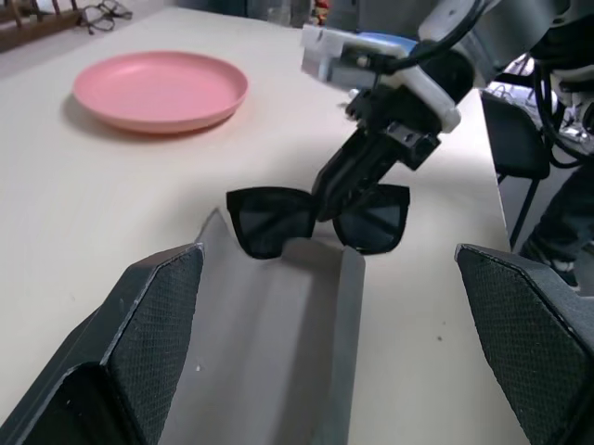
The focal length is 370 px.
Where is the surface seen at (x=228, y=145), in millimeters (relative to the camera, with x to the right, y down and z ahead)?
(-71, -81, 383)

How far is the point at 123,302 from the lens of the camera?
0.220 ft

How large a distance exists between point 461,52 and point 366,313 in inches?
6.82

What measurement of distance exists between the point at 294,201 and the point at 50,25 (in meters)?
0.62

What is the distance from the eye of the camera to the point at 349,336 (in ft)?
0.69

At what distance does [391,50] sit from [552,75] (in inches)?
7.12

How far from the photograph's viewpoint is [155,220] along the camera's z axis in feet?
0.95

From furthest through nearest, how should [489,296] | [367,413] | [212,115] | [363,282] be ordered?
[212,115] > [363,282] > [367,413] > [489,296]

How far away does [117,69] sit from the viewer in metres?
0.47

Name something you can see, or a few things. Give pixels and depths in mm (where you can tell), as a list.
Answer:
- case (277,315): 236 mm
- glasses (268,218)

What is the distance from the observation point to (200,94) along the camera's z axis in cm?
45.4

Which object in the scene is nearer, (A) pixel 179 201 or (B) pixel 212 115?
(A) pixel 179 201

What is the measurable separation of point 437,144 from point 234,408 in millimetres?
195

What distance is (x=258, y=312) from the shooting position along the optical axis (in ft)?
0.78

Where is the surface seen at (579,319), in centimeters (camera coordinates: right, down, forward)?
(4.9, 1.7, 6.2)

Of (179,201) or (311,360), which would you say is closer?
(311,360)

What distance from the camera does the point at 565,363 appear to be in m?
0.06

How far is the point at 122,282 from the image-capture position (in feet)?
0.24
